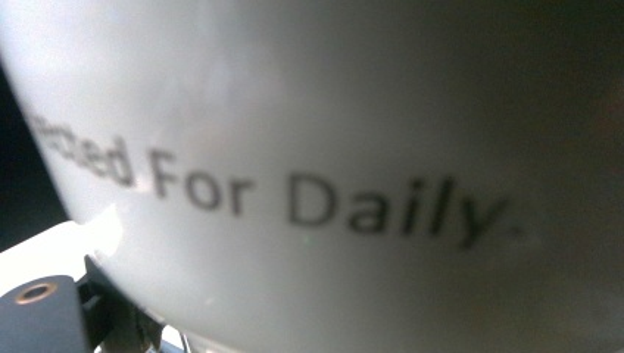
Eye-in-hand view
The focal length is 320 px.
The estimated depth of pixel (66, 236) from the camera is 0.446 metres.
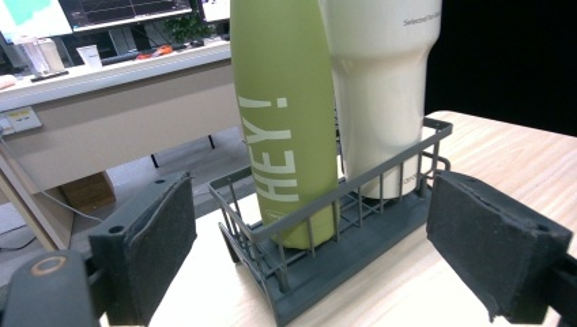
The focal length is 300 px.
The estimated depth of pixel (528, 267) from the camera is 0.062 metres.
